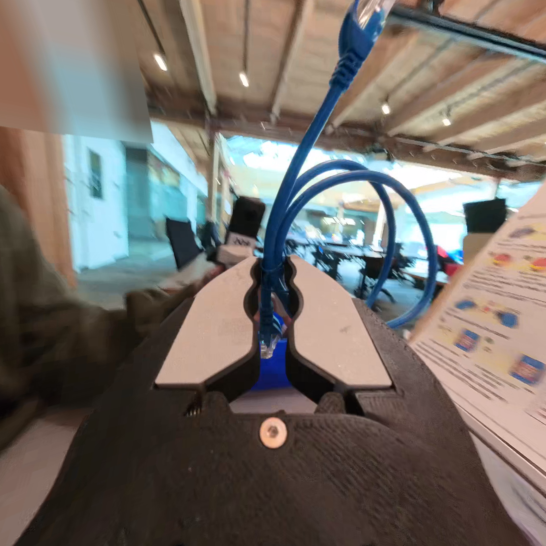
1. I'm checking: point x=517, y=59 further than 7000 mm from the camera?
No.
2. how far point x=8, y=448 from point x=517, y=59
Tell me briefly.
5266 mm or so.
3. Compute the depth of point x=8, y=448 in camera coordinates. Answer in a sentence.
It's about 270 mm away.
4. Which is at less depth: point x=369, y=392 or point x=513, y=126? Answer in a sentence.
Point x=369, y=392 is nearer.
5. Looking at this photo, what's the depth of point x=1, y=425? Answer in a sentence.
I'd estimate 276 mm.
